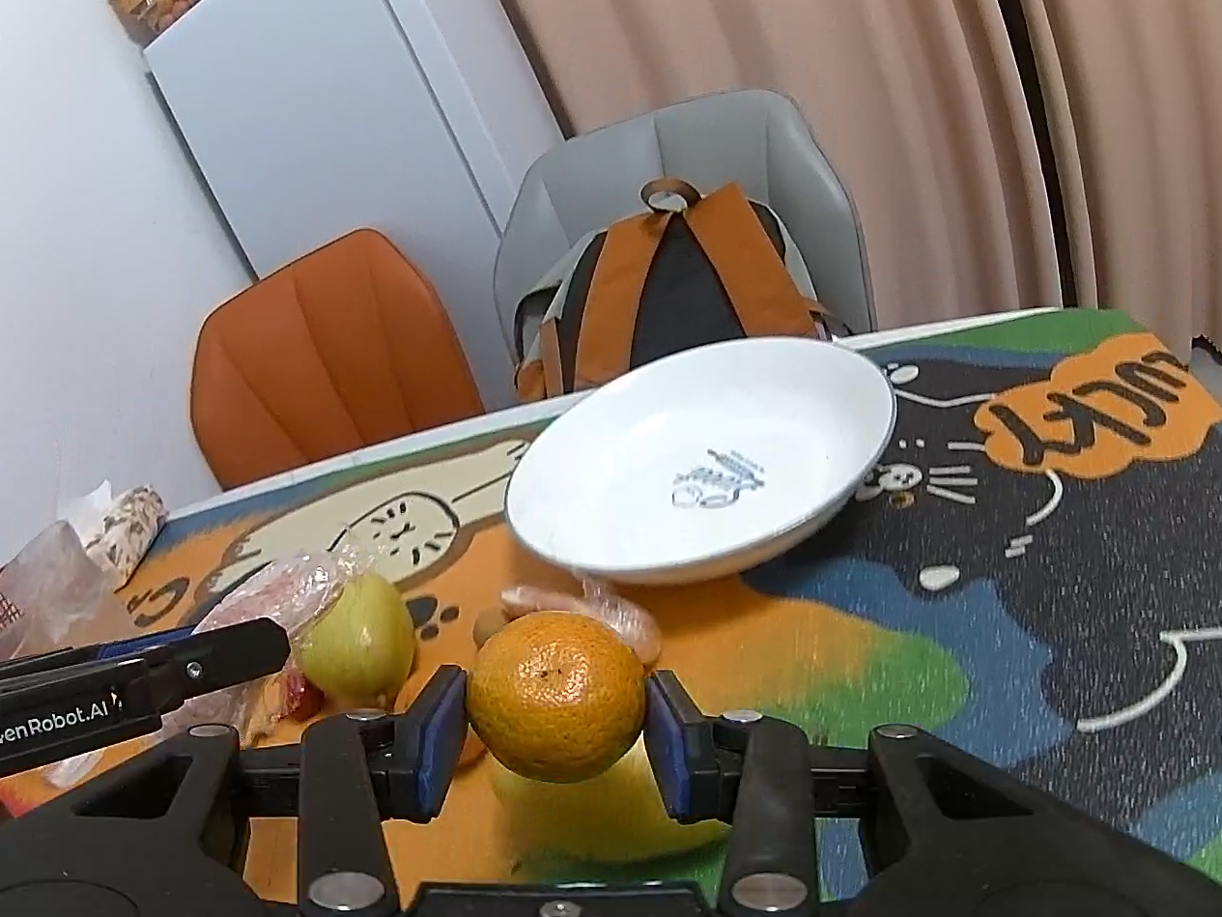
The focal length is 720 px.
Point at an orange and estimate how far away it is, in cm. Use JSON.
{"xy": [557, 690], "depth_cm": 12.7}
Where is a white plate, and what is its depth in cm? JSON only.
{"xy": [719, 454], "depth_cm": 39.1}
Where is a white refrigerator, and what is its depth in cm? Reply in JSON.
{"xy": [354, 79], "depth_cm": 96.1}
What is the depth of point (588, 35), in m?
1.235
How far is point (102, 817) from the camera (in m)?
0.066
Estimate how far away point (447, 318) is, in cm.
106.2
